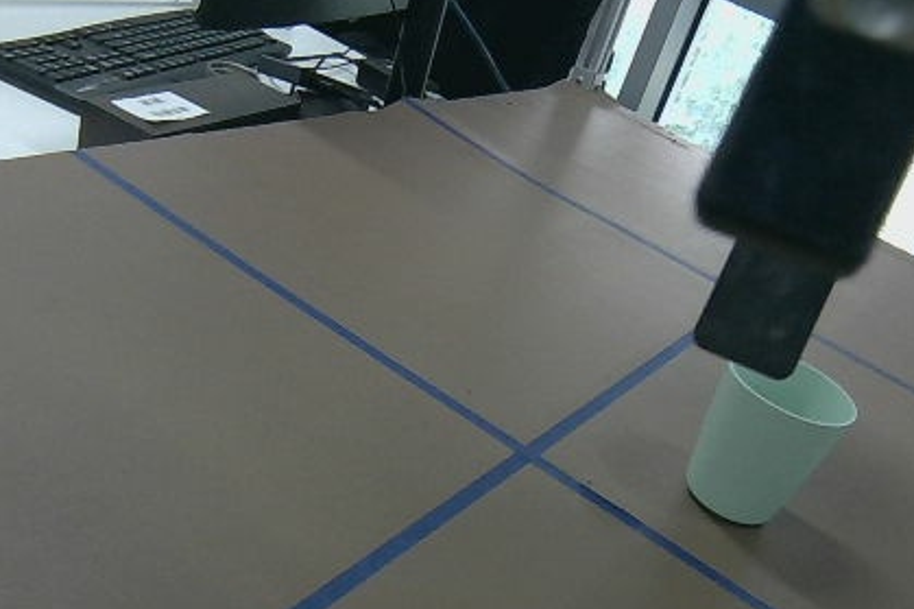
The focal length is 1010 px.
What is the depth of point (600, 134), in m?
1.161
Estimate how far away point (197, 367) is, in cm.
55.4
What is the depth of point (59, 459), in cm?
46.4
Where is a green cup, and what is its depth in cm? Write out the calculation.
Pixel: (768, 428)
Opposite edges: (701, 504), (812, 366)
Apparent size = √((812 − 701)² + (504 − 366)²) = 177 px
Actual size ≈ 10.5 cm
Depth = focal length × actual size / apparent size = 1010 × 10.5 / 177 = 59.9 cm
